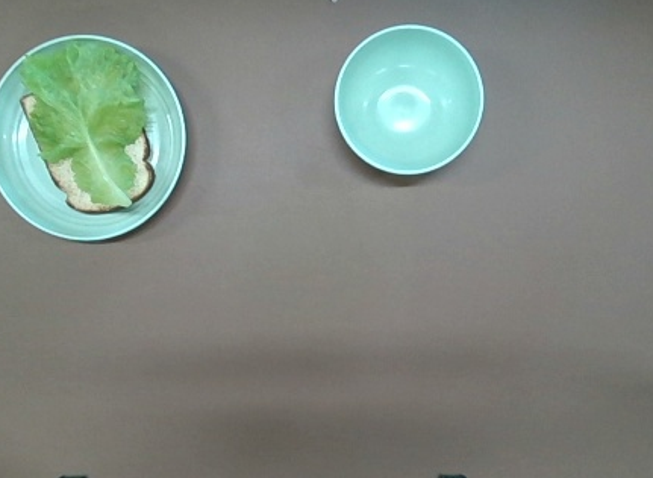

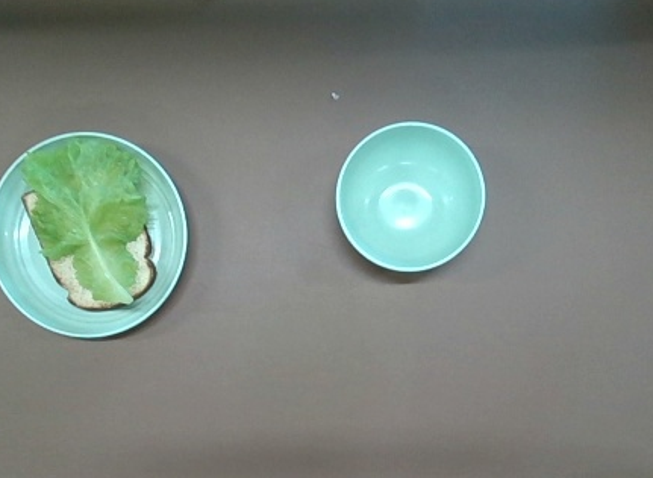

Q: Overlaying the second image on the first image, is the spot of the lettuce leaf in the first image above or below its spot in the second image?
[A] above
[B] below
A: A
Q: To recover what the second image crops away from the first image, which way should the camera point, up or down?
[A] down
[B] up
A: A
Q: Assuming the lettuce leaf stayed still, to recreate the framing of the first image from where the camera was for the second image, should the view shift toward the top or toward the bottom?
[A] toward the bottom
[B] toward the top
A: A
